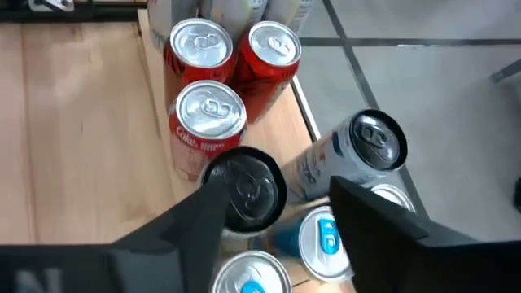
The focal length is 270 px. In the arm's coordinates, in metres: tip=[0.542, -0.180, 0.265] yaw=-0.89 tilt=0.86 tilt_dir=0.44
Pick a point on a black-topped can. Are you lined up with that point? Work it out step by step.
Black-topped can: at (245, 189)
Going straight down, the gripper lands at: (251, 216)
Gap right in the image ≈ -0.005 m
Gap up in the image ≈ 0.016 m
Image right, in the arm's axes = (cos(yaw), sin(yaw)) = (cos(-0.89), sin(-0.89)) = (0.629, -0.777)
Image up, in the arm's axes = (-sin(yaw), cos(yaw)) = (0.777, 0.629)
Move = gap right × image right + gap up × image up = -0.005 × (0.629, -0.777) + 0.016 × (0.777, 0.629) = (0.009, 0.014) m
New position = tip + move = (0.542, -0.180) + (0.009, 0.014) = (0.551, -0.166) m
Distance to move = √(0.009² + 0.014²) = 0.017 m
Lined up (within 0.02 m)? 0.017 < 0.02, so yes
